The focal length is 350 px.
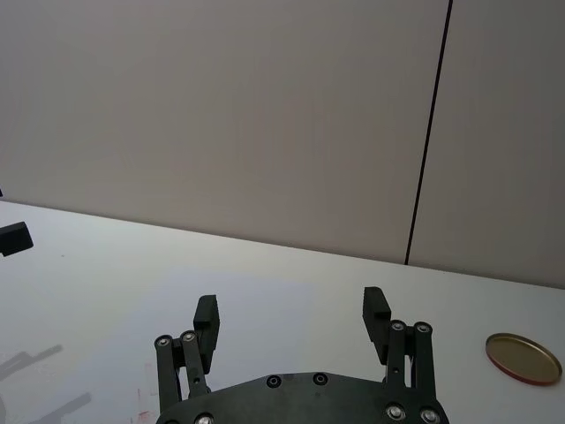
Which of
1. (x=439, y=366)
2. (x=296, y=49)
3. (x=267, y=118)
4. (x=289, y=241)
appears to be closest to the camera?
(x=439, y=366)

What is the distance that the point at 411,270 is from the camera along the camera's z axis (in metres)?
0.525

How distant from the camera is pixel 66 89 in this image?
0.583m

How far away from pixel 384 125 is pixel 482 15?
163 millimetres

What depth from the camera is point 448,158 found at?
0.471m

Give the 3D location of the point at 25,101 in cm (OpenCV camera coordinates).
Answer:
(-45.6, -19.8, 61.4)

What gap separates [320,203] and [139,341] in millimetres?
315

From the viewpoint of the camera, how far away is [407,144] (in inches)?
18.82

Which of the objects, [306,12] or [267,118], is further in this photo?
[267,118]

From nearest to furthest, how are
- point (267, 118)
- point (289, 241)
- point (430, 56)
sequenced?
point (430, 56), point (267, 118), point (289, 241)

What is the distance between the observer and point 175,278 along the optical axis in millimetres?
493

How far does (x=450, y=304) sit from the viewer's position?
0.458m

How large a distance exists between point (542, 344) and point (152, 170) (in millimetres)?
609

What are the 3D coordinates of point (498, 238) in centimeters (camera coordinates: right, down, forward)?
(31.1, 3.7, 49.5)

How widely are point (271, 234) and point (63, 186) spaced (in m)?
0.422

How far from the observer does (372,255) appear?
558 millimetres

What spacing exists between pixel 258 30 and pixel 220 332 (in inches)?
15.52

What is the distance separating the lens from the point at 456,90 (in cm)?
43.7

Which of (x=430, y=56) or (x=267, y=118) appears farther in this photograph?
(x=267, y=118)

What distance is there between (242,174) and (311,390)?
1.575ft

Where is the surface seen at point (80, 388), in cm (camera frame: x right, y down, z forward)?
(-18.7, 16.4, 32.1)

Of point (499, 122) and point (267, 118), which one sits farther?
point (267, 118)

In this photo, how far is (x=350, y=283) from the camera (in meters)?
0.495
